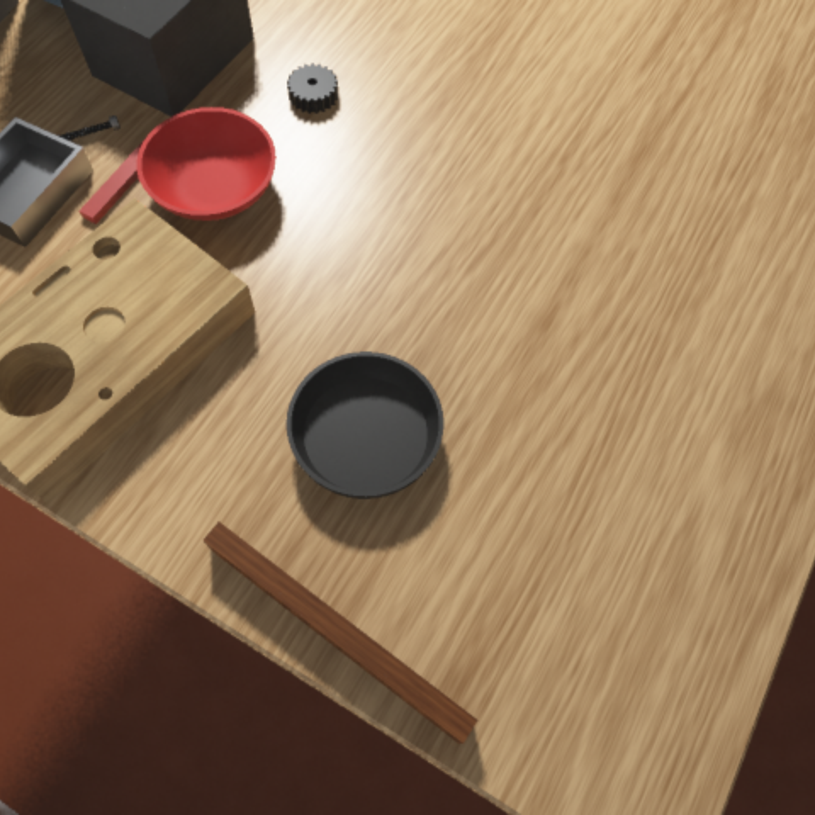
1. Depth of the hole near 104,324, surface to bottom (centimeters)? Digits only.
0.3
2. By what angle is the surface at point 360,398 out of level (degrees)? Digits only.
0
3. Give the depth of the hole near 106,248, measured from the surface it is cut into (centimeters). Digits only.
0.8
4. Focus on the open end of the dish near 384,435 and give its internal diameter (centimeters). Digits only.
8.1
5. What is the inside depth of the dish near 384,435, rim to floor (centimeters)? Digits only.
1.7
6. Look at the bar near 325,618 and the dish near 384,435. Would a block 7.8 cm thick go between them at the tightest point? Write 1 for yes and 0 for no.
0
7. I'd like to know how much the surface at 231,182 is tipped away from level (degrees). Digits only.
0
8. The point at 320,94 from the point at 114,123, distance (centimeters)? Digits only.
14.1
